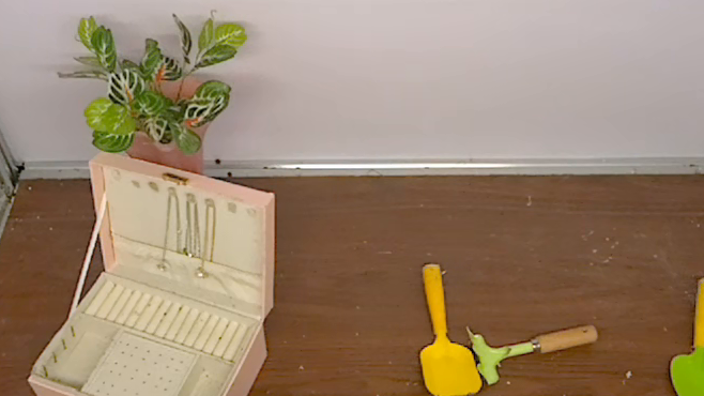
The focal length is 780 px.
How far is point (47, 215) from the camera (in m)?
1.193
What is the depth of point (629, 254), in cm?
113.6
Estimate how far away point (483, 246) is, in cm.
114.0
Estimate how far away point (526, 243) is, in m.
1.152
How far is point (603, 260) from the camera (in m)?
1.117
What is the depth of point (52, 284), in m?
1.108
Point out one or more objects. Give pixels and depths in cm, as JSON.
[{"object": "yellow toy shovel", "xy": [448, 368], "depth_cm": 99.8}, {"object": "potted plant pink vase", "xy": [155, 109], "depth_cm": 90.6}]
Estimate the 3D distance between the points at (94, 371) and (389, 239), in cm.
46.9
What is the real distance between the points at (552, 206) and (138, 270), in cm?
63.1
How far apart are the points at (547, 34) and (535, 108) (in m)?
0.138
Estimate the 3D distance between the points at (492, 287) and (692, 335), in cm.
26.7
